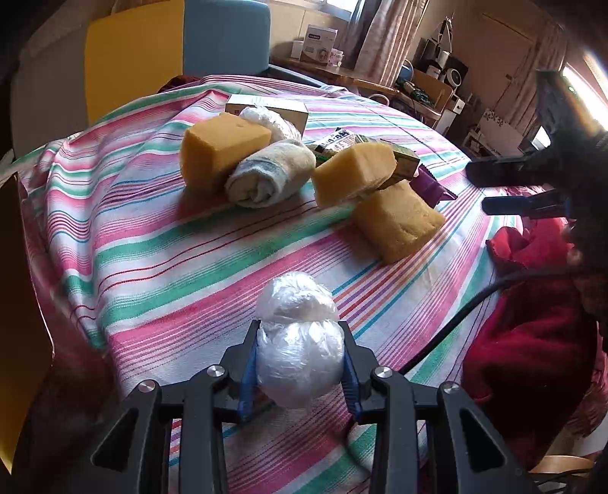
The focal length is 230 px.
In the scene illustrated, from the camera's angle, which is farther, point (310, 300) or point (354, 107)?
point (354, 107)

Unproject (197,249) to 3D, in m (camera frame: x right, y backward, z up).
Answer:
(-0.067, -0.145, 0.011)

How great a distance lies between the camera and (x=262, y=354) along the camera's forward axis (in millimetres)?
91

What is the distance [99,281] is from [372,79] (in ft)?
5.501

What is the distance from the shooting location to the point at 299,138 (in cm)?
22.9

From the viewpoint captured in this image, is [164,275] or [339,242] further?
[339,242]

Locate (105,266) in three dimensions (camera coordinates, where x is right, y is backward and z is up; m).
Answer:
(-0.122, -0.111, -0.001)

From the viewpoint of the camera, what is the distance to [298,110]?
0.732 ft

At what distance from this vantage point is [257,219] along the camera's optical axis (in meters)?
0.173

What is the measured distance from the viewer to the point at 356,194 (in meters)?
0.171

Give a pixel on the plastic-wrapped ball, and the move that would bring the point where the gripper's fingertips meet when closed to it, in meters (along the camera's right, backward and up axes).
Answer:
(298, 341), offset (0.000, 0.039, 0.004)

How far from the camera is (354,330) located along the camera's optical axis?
0.449ft

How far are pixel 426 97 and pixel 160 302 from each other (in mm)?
2039

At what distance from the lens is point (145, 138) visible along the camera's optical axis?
0.719 ft

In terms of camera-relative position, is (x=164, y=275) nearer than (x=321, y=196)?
Yes

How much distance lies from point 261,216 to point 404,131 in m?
0.485

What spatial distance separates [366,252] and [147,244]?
0.162 meters

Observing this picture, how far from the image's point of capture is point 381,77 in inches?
42.92
